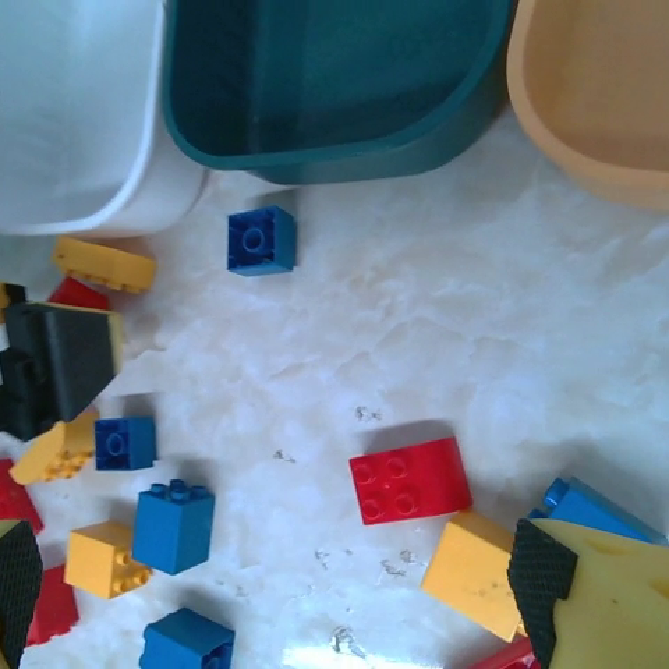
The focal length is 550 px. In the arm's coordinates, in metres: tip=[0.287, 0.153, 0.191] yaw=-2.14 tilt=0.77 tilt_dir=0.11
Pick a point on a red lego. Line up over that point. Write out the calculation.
Red lego: at (414, 481)
Going straight down, the gripper lands at: (484, 458)
Error right in the picture ≈ -0.027 m
Error up in the picture ≈ -0.010 m
Picture right, in the arm's axes = (cos(yaw), sin(yaw)) = (cos(-2.14), sin(-2.14)) = (-0.539, -0.842)
Picture up, in the arm's axes = (-sin(yaw), cos(yaw)) = (0.842, -0.539)
Move = error right × picture right + error up × picture up = -0.027 × (-0.539, -0.842) + (-0.010) × (0.842, -0.539) = (0.006, 0.028) m
Target = tip + move = (0.287, 0.153) + (0.006, 0.028) = (0.293, 0.181) m
Distance to move = √(0.006² + 0.028²) = 0.029 m
Already lined up (within 0.02 m)? 0.029 ≥ 0.02, so no
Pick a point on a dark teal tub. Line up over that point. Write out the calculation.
Dark teal tub: at (290, 91)
Going straight down, the gripper lands at: (484, 458)
Error right in the picture ≈ -0.093 m
Error up in the picture ≈ 0.203 m
Picture right, in the arm's axes = (cos(yaw), sin(yaw)) = (cos(-2.14), sin(-2.14)) = (-0.539, -0.842)
Picture up, in the arm's axes = (-sin(yaw), cos(yaw)) = (0.842, -0.539)
Move = error right × picture right + error up × picture up = -0.093 × (-0.539, -0.842) + 0.203 × (0.842, -0.539) = (0.221, -0.031) m
Target = tip + move = (0.287, 0.153) + (0.221, -0.031) = (0.508, 0.122) m
Distance to move = √(0.221² + (-0.031)²) = 0.223 m
Already lined up (within 0.02 m)? 0.223 ≥ 0.02, so no
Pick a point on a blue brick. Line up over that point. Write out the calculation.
Blue brick: at (172, 526)
Going straight down, the gripper lands at: (484, 458)
Error right in the picture ≈ -0.155 m
Error up in the picture ≈ -0.040 m
Picture right, in the arm's axes = (cos(yaw), sin(yaw)) = (cos(-2.14), sin(-2.14)) = (-0.539, -0.842)
Picture up, in the arm's axes = (-sin(yaw), cos(yaw)) = (0.842, -0.539)
Move = error right × picture right + error up × picture up = -0.155 × (-0.539, -0.842) + (-0.040) × (0.842, -0.539) = (0.050, 0.152) m
Target = tip + move = (0.287, 0.153) + (0.050, 0.152) = (0.337, 0.305) m
Distance to move = √(0.050² + 0.152²) = 0.160 m
Already lined up (within 0.02 m)? 0.160 ≥ 0.02, so no
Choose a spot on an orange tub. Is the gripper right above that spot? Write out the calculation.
Orange tub: at (612, 77)
Going straight down, the gripper lands at: (484, 458)
Error right in the picture ≈ 0.062 m
Error up in the picture ≈ 0.162 m
Picture right, in the arm's axes = (cos(yaw), sin(yaw)) = (cos(-2.14), sin(-2.14)) = (-0.539, -0.842)
Picture up, in the arm's axes = (-sin(yaw), cos(yaw)) = (0.842, -0.539)
Move = error right × picture right + error up × picture up = 0.062 × (-0.539, -0.842) + 0.162 × (0.842, -0.539) = (0.103, -0.140) m
Target = tip + move = (0.287, 0.153) + (0.103, -0.140) = (0.390, 0.013) m
Distance to move = √(0.103² + (-0.140)²) = 0.174 m
Lined up (within 0.02 m)? 0.174 ≥ 0.02, so no
